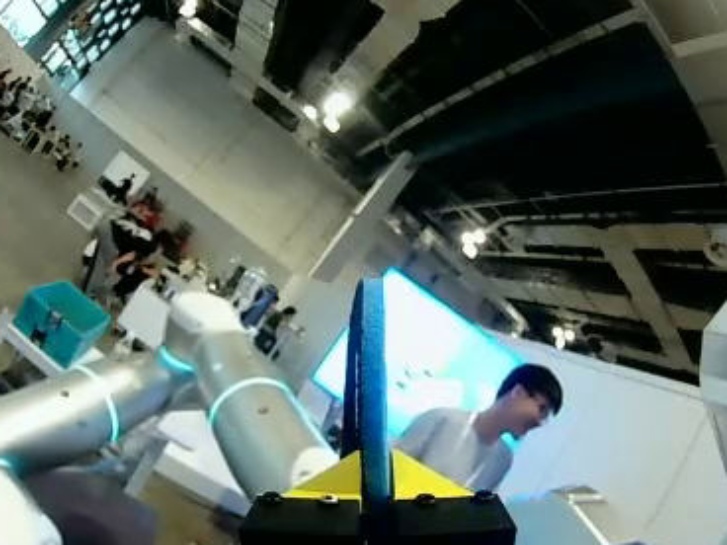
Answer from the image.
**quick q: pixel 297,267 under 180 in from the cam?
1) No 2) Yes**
1) No

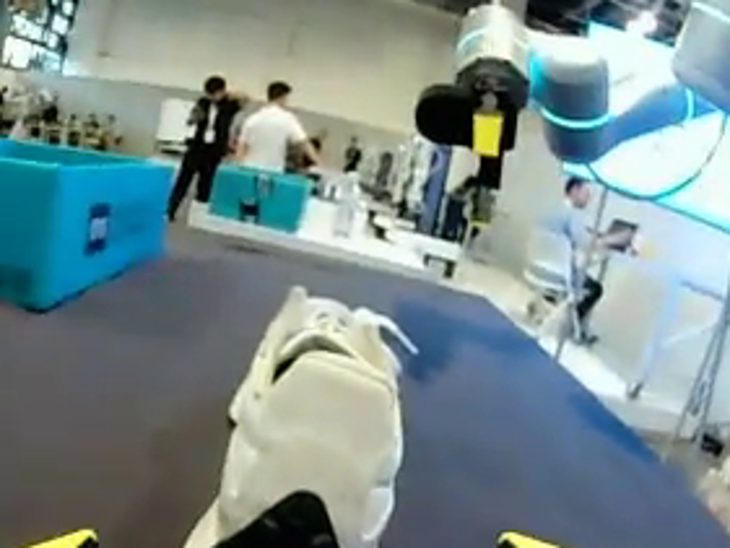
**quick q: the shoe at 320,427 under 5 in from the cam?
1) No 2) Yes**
1) No

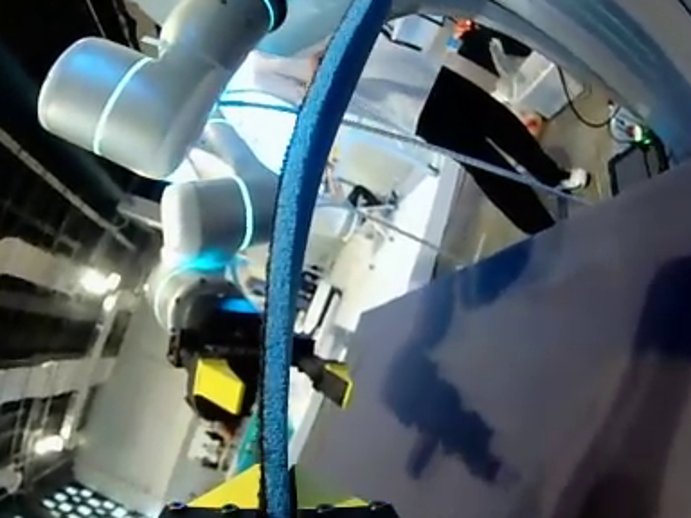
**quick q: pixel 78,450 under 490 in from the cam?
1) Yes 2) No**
1) Yes

